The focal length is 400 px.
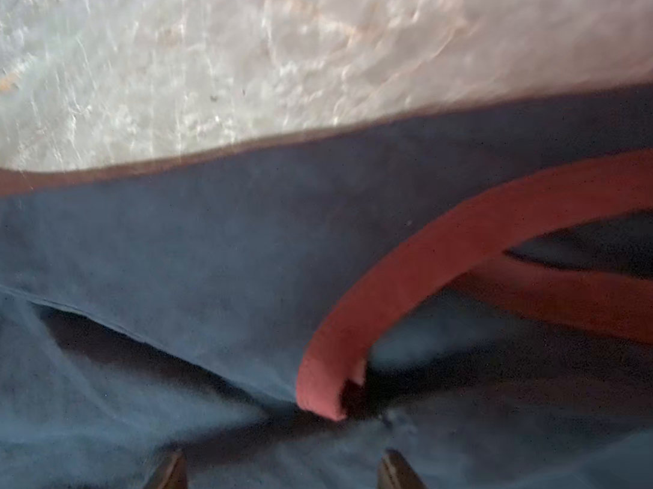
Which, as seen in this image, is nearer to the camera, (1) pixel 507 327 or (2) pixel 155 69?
(1) pixel 507 327

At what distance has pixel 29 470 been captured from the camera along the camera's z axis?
0.178 m

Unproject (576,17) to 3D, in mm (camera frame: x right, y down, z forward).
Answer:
(77, -67, 139)

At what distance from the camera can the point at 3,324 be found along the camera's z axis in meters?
0.194

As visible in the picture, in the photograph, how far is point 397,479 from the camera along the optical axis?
8.5 centimetres

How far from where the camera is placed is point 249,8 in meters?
0.179

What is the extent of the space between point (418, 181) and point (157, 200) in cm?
11.5

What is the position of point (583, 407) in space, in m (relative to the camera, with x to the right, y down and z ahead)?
(0.070, 0.042, 0.121)

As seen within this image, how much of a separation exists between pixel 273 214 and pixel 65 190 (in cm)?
11.9

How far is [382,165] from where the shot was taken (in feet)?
0.502

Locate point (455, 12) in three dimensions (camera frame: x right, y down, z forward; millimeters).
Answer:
(44, -77, 150)

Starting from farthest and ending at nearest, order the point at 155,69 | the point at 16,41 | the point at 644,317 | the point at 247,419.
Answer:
the point at 16,41 → the point at 155,69 → the point at 247,419 → the point at 644,317

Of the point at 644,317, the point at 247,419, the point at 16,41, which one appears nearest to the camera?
the point at 644,317

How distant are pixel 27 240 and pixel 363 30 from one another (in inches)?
7.43

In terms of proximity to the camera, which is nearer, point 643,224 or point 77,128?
point 643,224

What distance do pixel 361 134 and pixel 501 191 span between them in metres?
0.054

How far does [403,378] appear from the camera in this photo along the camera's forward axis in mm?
148

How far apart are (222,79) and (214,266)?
8.2 centimetres

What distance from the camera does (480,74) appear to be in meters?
0.147

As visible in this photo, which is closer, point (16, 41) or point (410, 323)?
point (410, 323)

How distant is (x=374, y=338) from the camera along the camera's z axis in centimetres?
12.9

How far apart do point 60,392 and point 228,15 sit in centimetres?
18.1

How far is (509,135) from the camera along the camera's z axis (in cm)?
14.1
